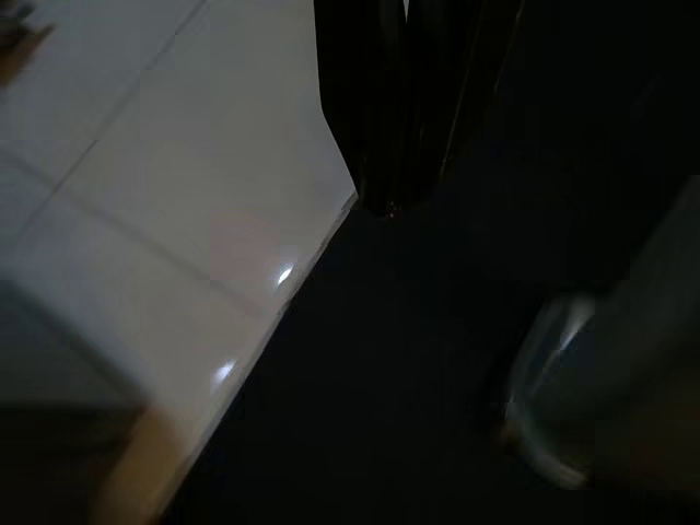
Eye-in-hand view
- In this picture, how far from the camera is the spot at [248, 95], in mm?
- ~835 millimeters
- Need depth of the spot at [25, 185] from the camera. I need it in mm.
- ~875 millimeters
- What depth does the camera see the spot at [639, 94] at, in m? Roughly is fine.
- ~0.73 meters
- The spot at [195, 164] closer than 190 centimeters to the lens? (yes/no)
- yes
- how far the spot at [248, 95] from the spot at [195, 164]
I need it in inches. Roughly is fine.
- ~7 inches
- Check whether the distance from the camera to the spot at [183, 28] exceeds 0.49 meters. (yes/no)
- yes
